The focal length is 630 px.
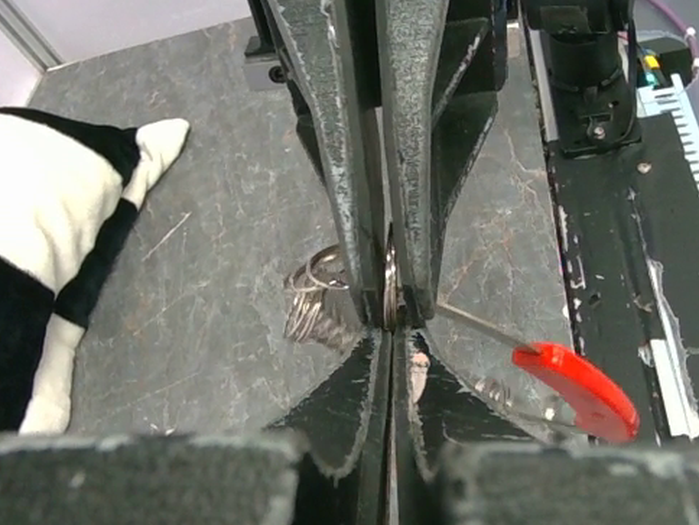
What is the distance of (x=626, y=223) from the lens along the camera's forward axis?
48.7 cm

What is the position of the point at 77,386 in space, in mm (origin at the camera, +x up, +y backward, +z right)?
(-112, -592, -246)

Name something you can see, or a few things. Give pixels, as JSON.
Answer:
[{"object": "thin silvery coiled-wire keyring", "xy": [308, 314]}]

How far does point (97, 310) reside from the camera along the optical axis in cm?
63.8

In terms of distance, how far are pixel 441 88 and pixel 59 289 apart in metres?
0.553

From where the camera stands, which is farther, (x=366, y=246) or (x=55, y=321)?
(x=55, y=321)

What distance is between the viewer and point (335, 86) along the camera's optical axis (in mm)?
120

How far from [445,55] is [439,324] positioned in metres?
0.373

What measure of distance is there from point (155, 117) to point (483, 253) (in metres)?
0.484

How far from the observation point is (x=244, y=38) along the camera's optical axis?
837mm

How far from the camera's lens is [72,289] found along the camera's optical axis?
2.018 ft

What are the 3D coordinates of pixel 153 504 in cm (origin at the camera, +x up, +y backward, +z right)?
(-1.2, -3.3, -1.0)

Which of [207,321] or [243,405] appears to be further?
[207,321]

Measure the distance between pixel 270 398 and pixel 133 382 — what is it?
0.140 metres

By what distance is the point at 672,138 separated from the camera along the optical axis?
0.512 metres

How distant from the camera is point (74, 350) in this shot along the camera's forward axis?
613mm

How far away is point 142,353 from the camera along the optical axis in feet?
1.930

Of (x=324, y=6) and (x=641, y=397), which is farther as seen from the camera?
(x=641, y=397)
